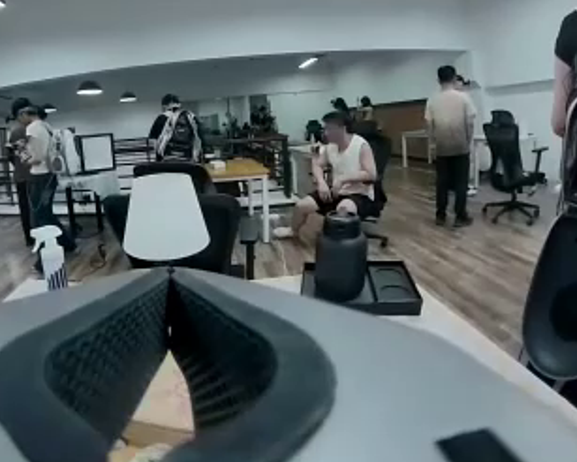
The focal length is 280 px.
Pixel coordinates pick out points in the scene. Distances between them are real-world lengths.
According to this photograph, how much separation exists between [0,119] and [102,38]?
8.459 feet

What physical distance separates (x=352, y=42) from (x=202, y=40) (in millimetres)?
2150

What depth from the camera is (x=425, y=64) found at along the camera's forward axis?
16.240 feet

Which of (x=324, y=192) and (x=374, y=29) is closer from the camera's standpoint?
(x=324, y=192)

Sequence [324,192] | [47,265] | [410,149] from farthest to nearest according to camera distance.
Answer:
[410,149], [324,192], [47,265]

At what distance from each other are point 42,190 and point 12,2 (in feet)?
10.235

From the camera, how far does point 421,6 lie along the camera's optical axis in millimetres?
3707

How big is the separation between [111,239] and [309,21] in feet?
12.593

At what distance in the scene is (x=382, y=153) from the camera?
2.424 metres

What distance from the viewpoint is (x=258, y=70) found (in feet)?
16.038

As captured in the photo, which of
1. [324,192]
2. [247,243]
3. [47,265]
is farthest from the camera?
[324,192]

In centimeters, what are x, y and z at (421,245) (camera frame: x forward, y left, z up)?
(285.3, -124.8, -17.3)

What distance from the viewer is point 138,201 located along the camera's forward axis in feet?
1.977

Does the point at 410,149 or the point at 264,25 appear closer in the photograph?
the point at 264,25

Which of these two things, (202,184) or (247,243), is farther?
(247,243)

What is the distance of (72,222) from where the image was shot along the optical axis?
272.0cm

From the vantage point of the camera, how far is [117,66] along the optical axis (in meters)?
2.708

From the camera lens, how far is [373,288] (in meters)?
0.846

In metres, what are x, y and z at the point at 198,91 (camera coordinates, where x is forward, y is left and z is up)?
(4.639, 1.564, 2.554)

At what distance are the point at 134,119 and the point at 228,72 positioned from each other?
204.6cm

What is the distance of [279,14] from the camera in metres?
3.148

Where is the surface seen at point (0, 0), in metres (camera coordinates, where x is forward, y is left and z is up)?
(1.153, 2.692, 2.116)

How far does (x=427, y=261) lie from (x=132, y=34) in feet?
13.421
